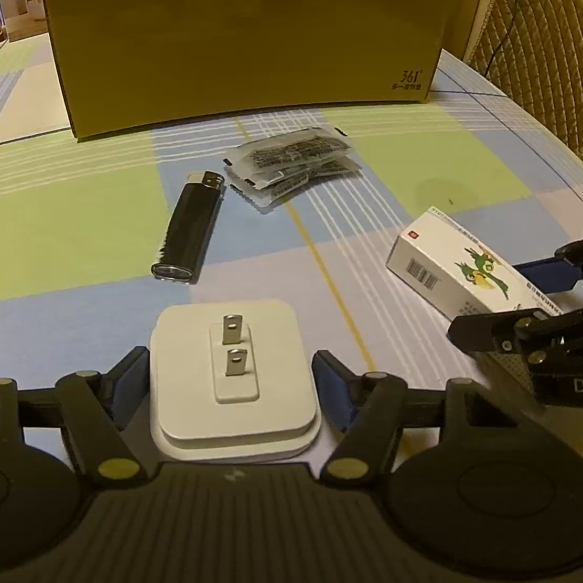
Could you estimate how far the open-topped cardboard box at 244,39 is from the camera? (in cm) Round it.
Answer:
25 cm
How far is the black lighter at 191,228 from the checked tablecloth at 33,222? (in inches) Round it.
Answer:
4 in
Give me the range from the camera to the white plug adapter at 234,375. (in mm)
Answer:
129 mm
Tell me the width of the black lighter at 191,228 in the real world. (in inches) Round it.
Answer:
1 in
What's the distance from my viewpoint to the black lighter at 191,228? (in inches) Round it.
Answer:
8 in
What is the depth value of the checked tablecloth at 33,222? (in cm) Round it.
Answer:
23 cm
